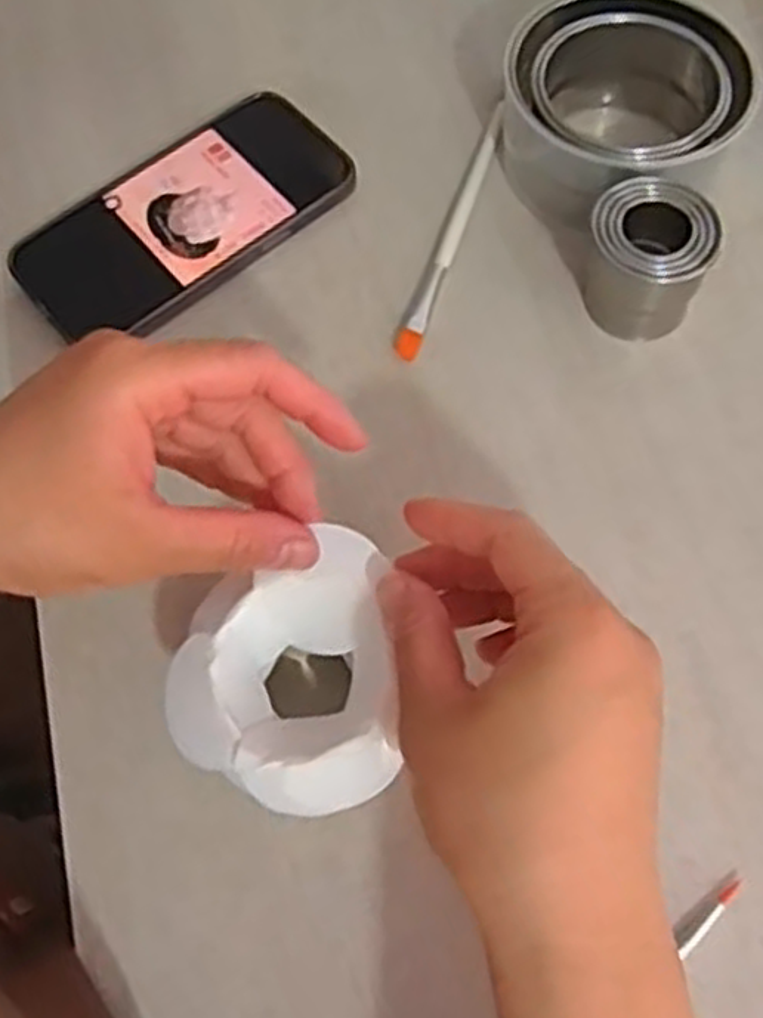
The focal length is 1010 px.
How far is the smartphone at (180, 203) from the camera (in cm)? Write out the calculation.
Opposite edges: (42, 317), (321, 130)
Physical size across the line of sight ≈ 16.1 cm
Size in pixels = √((321 − 42)² + (317 − 130)²) = 336 px
Depth = focal length × physical size / size in pixels = 1010 × 16.1 / 336 = 48.4 cm
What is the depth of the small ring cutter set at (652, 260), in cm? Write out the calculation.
Opposite edges: (651, 177), (651, 341)
Physical size across the line of sight ≈ 7.3 cm
Size in pixels = 341 − 177 = 164 px
Depth = focal length × physical size / size in pixels = 1010 × 7.3 / 164 = 45.0 cm
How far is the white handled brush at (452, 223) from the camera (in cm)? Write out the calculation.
Opposite edges: (498, 106), (401, 361)
Physical size across the line of sight ≈ 13.1 cm
Size in pixels = √((498 − 401)² + (361 − 106)²) = 273 px
Depth = focal length × physical size / size in pixels = 1010 × 13.1 / 273 = 48.5 cm
